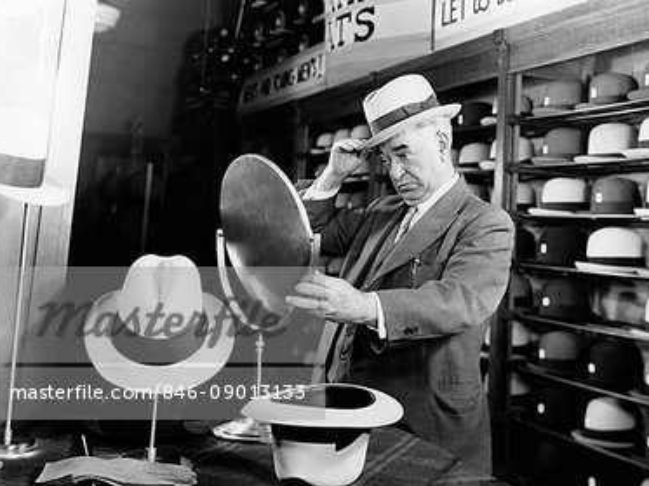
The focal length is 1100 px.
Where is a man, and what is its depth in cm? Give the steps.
Position in the image: (413, 270)
Edges: (388, 82), (434, 441)
Apparent size = √((434 - 388)² + (441 - 82)²) = 362 px
True size ≈ 96.0 cm
Depth = focal length · true size / apparent size = 1100 · 96.0 / 362 = 291.7 cm
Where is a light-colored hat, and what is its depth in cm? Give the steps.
Position in the image: (159, 328)
Edges: (84, 342), (228, 314)
Apparent size = √((228 - 84)² + (342 - 314)²) = 147 px
True size ≈ 29.5 cm
Depth = focal length · true size / apparent size = 1100 · 29.5 / 147 = 220.7 cm
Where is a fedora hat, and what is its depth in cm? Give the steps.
Position in the image: (322, 431)
Edges: (274, 439), (401, 417)
Apparent size = √((401 - 274)² + (439 - 417)²) = 129 px
True size ≈ 24.1 cm
Depth = focal length · true size / apparent size = 1100 · 24.1 / 129 = 205.5 cm
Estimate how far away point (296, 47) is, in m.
3.19
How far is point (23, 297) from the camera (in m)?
2.43
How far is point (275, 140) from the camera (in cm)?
300.0
